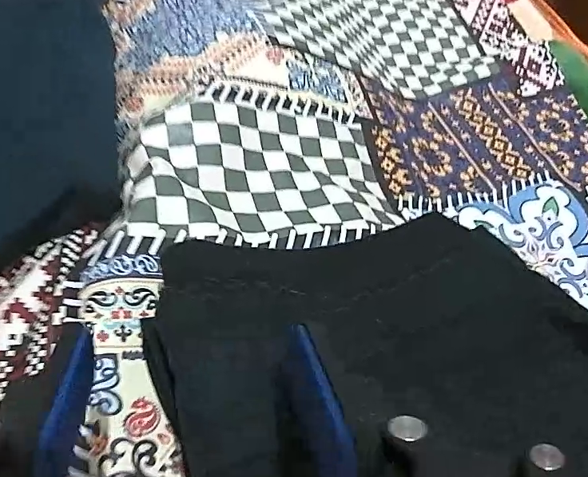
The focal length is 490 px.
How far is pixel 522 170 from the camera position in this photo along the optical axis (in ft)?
1.291

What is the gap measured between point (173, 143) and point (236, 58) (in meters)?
0.088

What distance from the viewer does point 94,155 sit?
269mm

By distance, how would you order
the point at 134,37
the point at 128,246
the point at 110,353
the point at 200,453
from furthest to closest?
the point at 134,37 > the point at 128,246 > the point at 110,353 > the point at 200,453

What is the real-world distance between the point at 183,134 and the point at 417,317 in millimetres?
162

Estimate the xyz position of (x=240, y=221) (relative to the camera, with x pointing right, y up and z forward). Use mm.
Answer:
(-28, 9, 258)

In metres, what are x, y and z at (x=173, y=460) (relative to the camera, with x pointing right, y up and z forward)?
(-0.042, -0.084, 0.167)

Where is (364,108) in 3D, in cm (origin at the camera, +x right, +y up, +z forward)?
(5.5, 9.6, 36.0)

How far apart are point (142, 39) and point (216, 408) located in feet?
1.087

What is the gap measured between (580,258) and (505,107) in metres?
0.171

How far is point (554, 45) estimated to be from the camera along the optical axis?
1.555 ft

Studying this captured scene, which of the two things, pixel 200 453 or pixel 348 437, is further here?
pixel 200 453

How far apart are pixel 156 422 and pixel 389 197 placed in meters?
0.219

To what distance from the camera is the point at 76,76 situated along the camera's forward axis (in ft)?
1.101

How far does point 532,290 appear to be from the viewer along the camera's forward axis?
22.5 cm

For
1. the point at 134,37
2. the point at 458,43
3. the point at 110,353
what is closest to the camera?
the point at 110,353

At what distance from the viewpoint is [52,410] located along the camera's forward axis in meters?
0.076

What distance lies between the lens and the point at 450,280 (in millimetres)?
231

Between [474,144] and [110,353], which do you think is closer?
[110,353]

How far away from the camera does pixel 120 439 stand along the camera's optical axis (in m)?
0.166

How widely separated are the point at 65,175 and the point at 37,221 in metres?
0.032

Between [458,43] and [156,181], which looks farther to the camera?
[458,43]

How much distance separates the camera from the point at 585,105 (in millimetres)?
445
